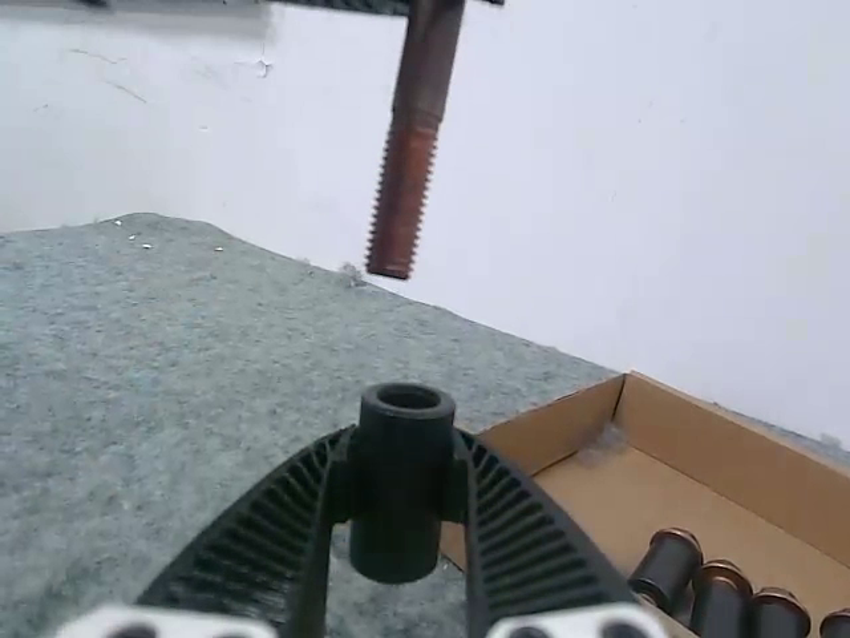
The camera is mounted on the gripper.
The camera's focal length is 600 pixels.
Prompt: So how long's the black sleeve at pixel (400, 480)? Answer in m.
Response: The real-world length of the black sleeve at pixel (400, 480) comes to approximately 0.040 m.

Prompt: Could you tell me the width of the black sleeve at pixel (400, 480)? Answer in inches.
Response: A gripper closing on the black sleeve at pixel (400, 480) needs an opening of about 0.8 in.

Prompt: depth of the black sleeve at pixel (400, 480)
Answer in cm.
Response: Along the camera's viewing axis, the black sleeve at pixel (400, 480) is 11.4 cm out.

